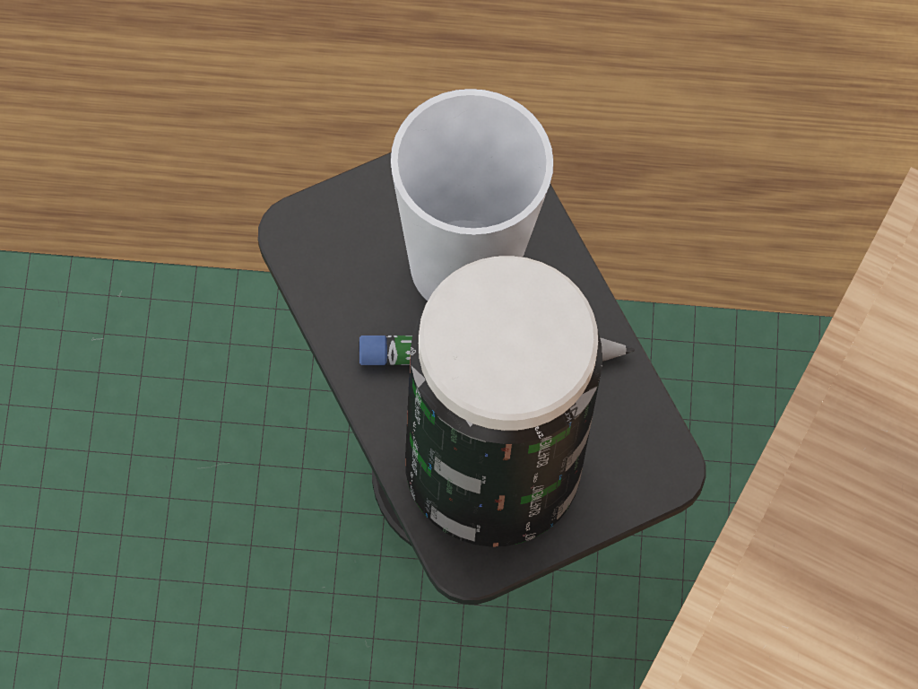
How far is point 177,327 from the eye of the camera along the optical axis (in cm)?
162.0

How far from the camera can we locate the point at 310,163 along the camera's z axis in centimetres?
238.7

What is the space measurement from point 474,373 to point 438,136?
0.164 m

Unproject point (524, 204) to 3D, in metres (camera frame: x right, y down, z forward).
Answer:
(0.030, -0.064, 1.411)

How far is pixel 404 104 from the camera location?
241.1 centimetres

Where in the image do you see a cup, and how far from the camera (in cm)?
(468, 181), 143.2 cm

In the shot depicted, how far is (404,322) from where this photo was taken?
144.5cm

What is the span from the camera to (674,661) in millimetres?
1075

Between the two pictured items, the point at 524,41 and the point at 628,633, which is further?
the point at 524,41

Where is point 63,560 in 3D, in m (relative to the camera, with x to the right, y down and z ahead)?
(-0.202, 0.110, 1.566)

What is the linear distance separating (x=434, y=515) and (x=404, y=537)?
184 mm

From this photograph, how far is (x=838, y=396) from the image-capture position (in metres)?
1.118

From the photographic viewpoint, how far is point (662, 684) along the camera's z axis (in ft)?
3.517

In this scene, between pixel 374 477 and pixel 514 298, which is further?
pixel 374 477

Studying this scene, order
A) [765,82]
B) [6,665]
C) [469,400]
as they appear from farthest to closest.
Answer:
1. [765,82]
2. [6,665]
3. [469,400]

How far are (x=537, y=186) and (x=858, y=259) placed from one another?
102.7 centimetres

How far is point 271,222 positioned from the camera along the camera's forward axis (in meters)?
1.463

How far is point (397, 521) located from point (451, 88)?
895 mm
